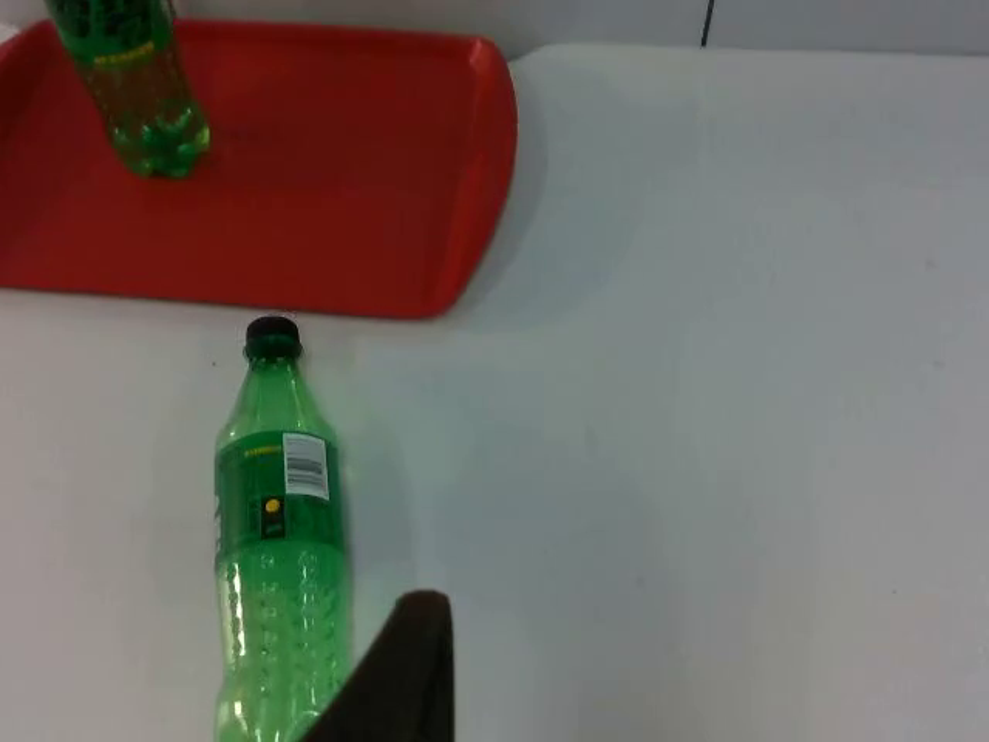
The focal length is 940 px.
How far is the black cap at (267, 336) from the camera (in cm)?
49.7
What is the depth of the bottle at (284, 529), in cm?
43.6
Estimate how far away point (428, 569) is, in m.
0.487
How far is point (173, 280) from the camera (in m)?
0.588
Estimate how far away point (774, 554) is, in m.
0.487
